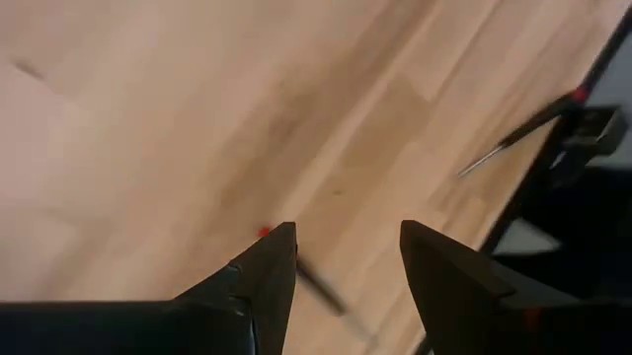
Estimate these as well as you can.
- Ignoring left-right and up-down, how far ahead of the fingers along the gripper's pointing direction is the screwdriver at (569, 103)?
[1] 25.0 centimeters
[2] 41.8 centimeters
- 1
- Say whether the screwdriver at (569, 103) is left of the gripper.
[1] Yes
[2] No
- 2
